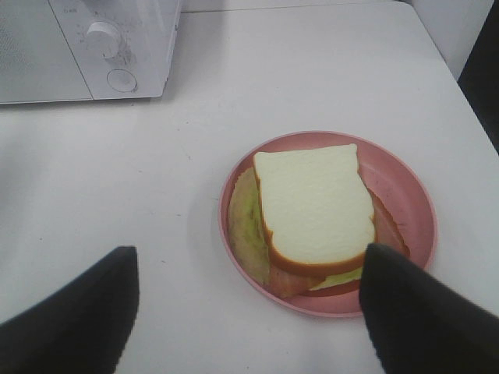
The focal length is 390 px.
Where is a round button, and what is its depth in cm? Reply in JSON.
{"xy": [122, 81], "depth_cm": 49.8}
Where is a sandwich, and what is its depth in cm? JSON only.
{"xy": [306, 217], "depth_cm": 35.0}
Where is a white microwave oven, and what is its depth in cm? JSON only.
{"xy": [68, 50], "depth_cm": 46.2}
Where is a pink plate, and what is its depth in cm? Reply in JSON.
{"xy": [385, 174], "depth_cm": 42.5}
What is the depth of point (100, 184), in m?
0.454
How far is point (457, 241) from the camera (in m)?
0.393
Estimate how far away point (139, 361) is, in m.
0.332
